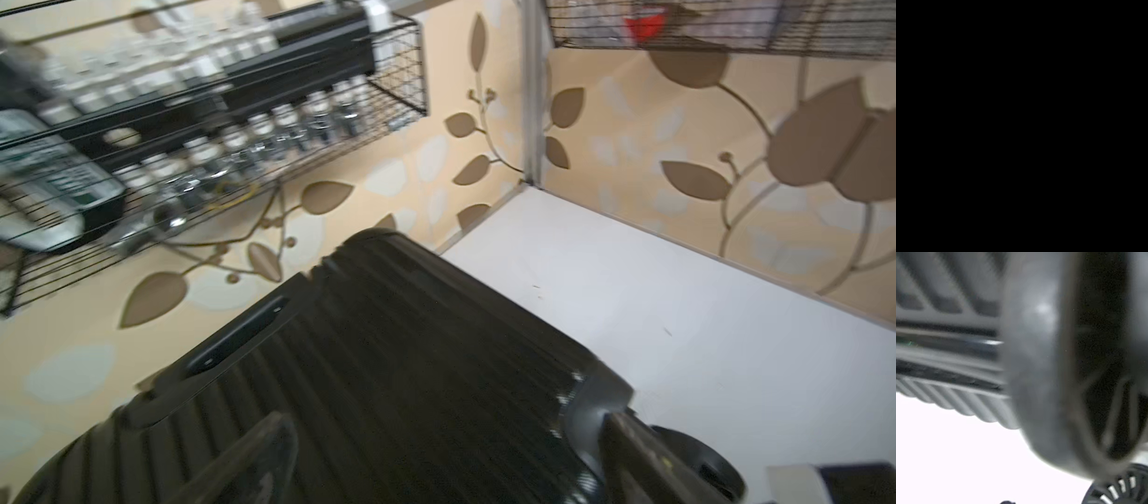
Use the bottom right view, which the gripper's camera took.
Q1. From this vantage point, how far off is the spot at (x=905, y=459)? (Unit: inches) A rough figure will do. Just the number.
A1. 11

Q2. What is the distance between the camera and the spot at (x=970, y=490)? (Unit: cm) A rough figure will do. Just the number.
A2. 24

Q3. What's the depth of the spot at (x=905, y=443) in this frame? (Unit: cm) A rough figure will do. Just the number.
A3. 29

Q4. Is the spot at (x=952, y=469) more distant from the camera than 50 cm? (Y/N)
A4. N

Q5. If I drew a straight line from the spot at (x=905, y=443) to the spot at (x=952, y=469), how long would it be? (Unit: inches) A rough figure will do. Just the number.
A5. 2

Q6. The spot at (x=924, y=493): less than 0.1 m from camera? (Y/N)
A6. N

